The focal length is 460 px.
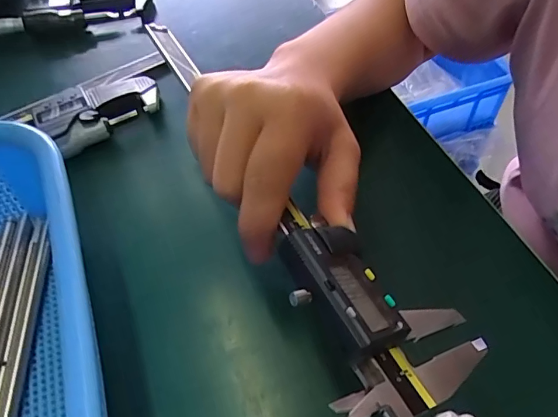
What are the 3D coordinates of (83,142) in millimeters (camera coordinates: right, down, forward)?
(-140, -47, 339)

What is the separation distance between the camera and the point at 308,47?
0.28 metres

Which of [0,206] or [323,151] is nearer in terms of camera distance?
[323,151]

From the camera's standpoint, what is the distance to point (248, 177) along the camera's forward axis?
202 millimetres

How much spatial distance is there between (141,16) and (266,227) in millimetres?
320

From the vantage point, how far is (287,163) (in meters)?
0.20

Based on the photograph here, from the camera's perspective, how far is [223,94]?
0.21 meters

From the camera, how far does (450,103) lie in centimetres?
69.3

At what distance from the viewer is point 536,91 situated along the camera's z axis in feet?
0.81

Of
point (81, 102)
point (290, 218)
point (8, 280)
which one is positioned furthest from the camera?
point (81, 102)

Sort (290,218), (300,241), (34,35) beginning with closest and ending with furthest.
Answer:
(300,241) < (290,218) < (34,35)

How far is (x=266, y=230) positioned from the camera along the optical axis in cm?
20.3

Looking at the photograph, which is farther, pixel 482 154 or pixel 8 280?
pixel 482 154

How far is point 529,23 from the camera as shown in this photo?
0.787ft

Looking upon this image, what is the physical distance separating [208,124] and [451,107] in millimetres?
579

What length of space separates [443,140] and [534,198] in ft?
1.64

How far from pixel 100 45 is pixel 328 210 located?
324mm

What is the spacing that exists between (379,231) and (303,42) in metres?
0.14

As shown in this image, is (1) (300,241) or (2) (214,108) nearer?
(1) (300,241)

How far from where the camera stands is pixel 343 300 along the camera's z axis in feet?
0.56

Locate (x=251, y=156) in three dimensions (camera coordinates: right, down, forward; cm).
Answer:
(-1.2, -2.3, 20.3)

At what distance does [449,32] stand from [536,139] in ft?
0.29

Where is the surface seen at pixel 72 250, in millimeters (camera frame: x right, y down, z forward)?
(-123, 25, 281)
